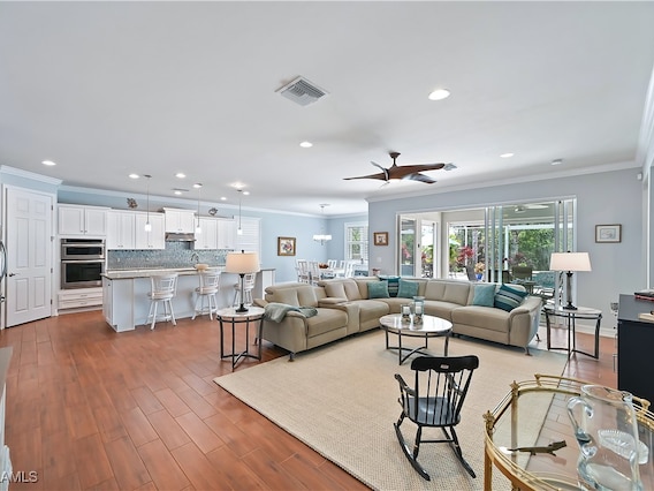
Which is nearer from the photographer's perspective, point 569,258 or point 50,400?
point 50,400

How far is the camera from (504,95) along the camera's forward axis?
2.64 metres

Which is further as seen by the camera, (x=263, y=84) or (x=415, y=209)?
(x=415, y=209)

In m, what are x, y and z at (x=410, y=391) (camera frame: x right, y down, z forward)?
(0.55, 0.96, 2.05)

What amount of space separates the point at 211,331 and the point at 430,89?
4.65 meters

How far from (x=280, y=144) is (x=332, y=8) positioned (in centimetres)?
232

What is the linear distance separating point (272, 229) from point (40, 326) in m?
6.50

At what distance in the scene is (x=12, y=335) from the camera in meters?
4.73

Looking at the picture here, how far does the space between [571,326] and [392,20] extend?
545 cm

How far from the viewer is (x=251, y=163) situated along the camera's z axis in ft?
15.7

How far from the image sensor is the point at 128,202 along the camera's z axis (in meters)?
7.21

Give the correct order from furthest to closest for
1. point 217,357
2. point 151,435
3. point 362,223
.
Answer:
point 362,223
point 217,357
point 151,435

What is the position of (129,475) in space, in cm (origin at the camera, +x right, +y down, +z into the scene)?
(-122, 142, 192)

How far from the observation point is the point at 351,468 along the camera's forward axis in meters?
1.98

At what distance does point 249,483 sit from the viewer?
1.86 metres

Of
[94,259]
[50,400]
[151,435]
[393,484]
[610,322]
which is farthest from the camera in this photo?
[94,259]

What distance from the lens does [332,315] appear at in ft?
14.3

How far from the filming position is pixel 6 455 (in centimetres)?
171

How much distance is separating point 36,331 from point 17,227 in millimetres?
1835

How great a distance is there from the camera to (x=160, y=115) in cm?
308

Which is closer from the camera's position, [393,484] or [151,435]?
[393,484]

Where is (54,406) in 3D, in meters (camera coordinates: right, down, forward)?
(-2.38, 1.40, 2.71)

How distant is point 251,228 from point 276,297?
19.1ft
